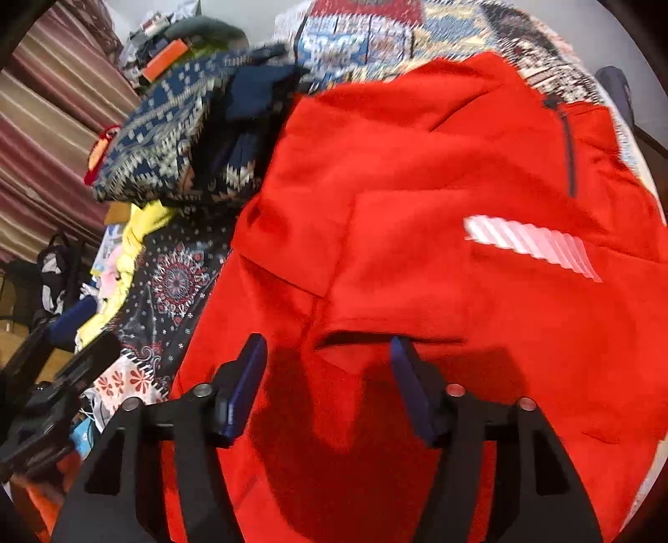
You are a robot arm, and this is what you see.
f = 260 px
Q: Tell me the distance between the camera and the white striped logo at (530, 242).
A: 130 mm
Q: depth of point (447, 156)
A: 167 mm
Q: distance the white striped logo at (530, 242) and point (319, 341)
A: 153 mm
Q: If you measured from the camera, would point (518, 186) or point (398, 79) be closer?
A: point (518, 186)
